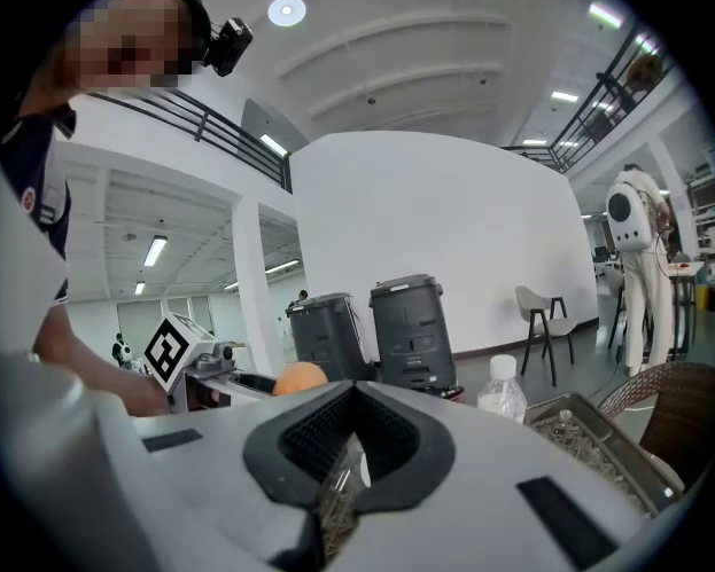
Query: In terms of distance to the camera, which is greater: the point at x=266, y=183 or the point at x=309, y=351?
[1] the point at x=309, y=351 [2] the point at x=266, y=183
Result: [2]
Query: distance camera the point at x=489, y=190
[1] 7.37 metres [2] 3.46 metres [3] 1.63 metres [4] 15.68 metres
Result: [3]
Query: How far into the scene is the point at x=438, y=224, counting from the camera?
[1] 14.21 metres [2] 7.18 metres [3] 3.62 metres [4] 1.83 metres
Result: [4]
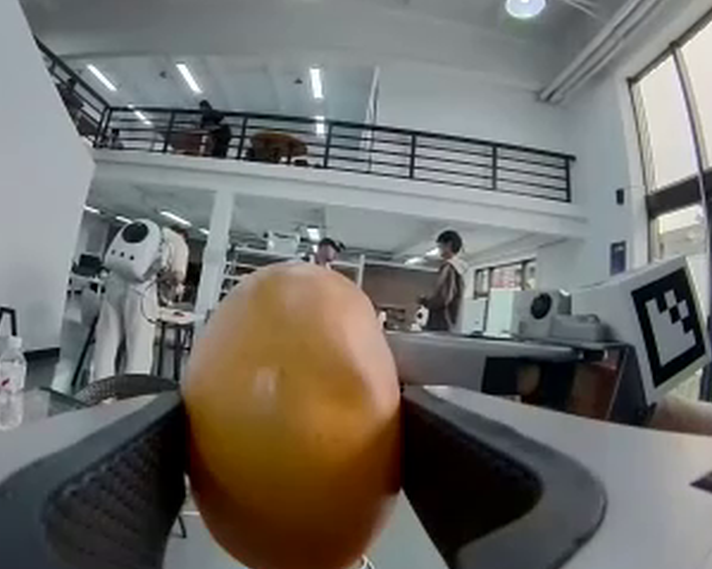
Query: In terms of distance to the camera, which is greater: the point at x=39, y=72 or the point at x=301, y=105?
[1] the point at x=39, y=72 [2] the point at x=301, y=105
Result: [2]
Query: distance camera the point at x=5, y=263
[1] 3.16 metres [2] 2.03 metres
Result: [2]
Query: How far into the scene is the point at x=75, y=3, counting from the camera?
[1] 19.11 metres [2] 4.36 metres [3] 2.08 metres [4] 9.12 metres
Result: [2]
